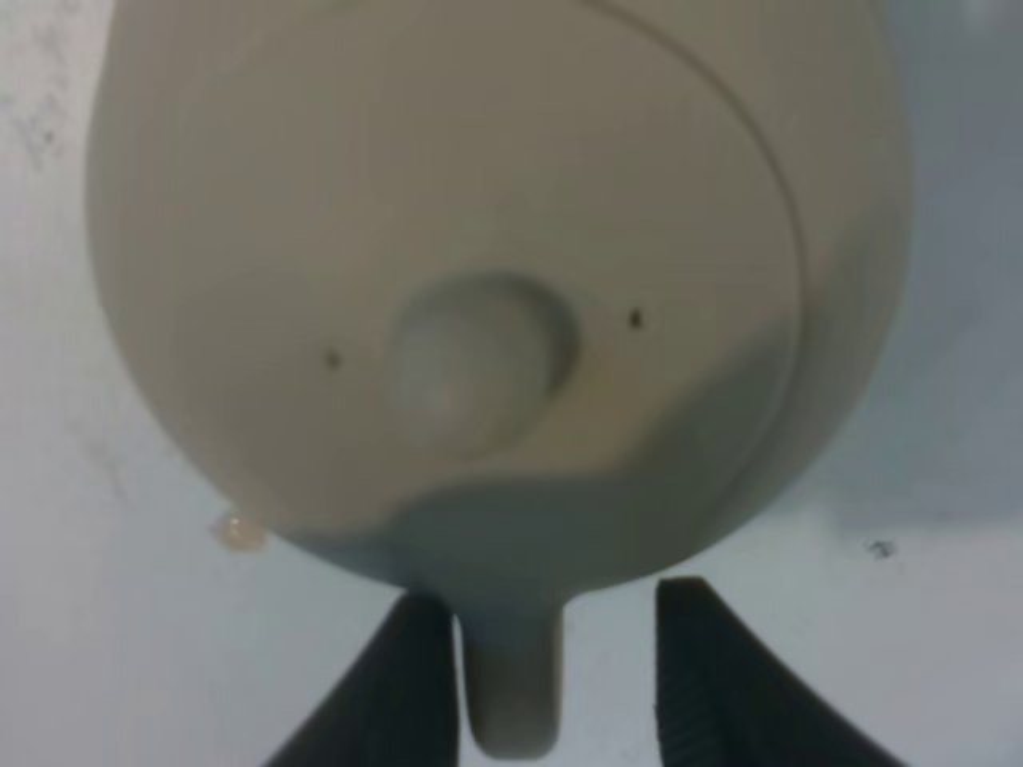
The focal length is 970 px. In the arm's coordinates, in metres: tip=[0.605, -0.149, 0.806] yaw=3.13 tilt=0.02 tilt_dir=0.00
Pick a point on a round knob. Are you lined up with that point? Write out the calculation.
Round knob: pixel (485, 347)
Going straight down, the gripper lands at: (535, 627)
Error right in the picture ≈ -0.006 m
Error up in the picture ≈ 0.041 m
Picture right, in the arm's axes = (cos(yaw), sin(yaw)) = (cos(3.13), sin(3.13)) = (-1.000, 0.012)
Picture up, in the arm's axes = (-sin(yaw), cos(yaw)) = (-0.012, -1.000)
Move = error right * picture right + error up * picture up = -0.006 * (-1.000, 0.012) + 0.041 * (-0.012, -1.000) = (0.006, -0.041) m
Goal = tip + move = (0.605, -0.149) + (0.006, -0.041) = (0.611, -0.190) m
Length of the move = sqrt(0.006^2 + (-0.041)^2) = 0.041 m
Lined up (within 0.02 m)? 0.041 >= 0.02, so no
